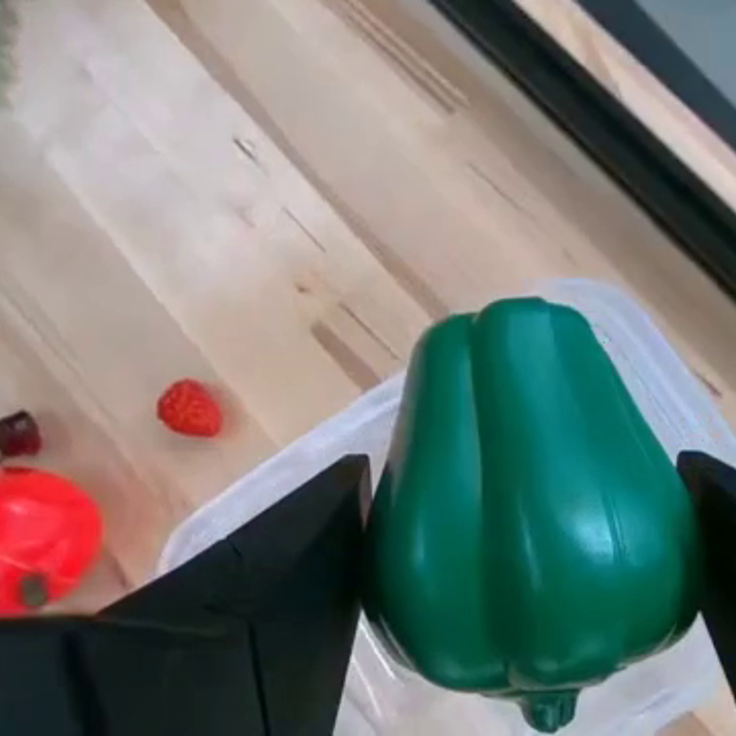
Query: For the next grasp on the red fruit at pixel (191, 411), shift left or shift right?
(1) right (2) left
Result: 2
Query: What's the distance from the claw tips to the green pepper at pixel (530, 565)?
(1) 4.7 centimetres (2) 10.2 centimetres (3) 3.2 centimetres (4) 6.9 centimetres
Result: 3
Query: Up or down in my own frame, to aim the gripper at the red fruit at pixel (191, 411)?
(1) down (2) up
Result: 1
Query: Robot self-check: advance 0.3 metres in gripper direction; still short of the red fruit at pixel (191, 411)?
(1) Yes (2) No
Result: 2
